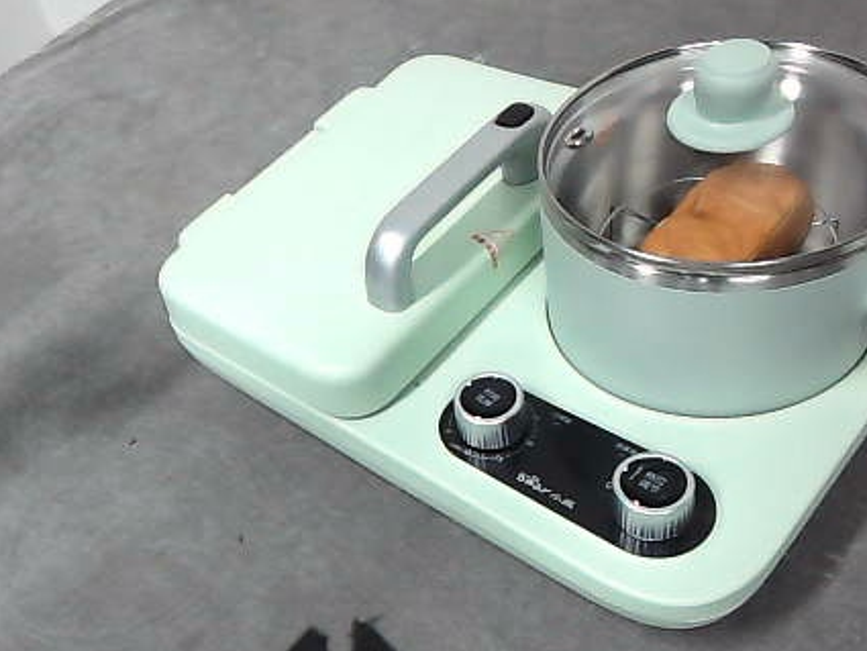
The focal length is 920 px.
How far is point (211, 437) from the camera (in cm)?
55.7
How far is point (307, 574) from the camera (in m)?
0.482
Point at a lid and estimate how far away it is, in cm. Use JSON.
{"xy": [682, 113], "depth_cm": 38.7}
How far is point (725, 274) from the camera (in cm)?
35.8
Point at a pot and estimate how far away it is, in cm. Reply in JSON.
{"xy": [682, 337], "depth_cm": 38.9}
